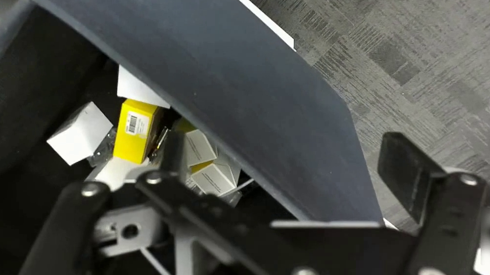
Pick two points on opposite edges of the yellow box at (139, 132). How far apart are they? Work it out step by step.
Real size ~ 5.5 cm
Endpoints: (117, 127), (154, 136)
Size in the image = sqrt((154 - 117)**2 + (136 - 127)**2) = 38 px
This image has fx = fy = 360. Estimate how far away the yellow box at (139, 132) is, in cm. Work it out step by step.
Distance = focal length * real size / size in the image = 360 * 5.5 / 38 = 52.1 cm
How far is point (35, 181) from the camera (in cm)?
50.8
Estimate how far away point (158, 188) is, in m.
0.110
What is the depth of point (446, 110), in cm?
144.3
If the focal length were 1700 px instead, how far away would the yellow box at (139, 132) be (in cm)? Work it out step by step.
Distance = focal length * real size / size in the image = 1700 * 5.5 / 38 = 246.1 cm
